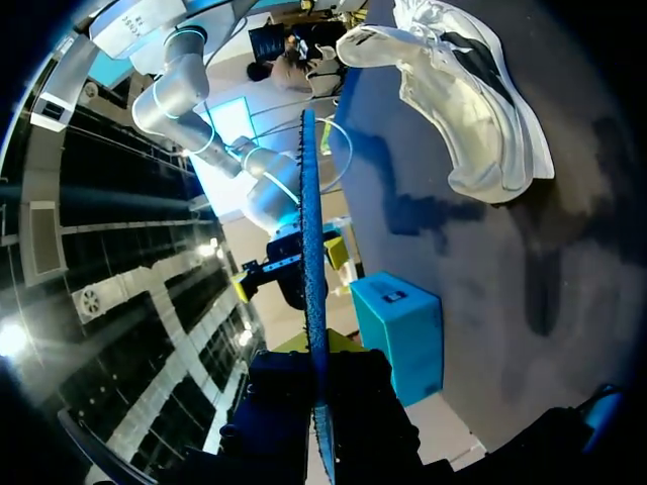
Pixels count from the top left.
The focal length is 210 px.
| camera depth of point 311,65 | 4.6 ft |
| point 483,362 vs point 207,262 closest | point 483,362 |
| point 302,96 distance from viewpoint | 5.7 ft |
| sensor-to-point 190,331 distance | 13.2 ft |
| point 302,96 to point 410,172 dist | 6.4 ft |
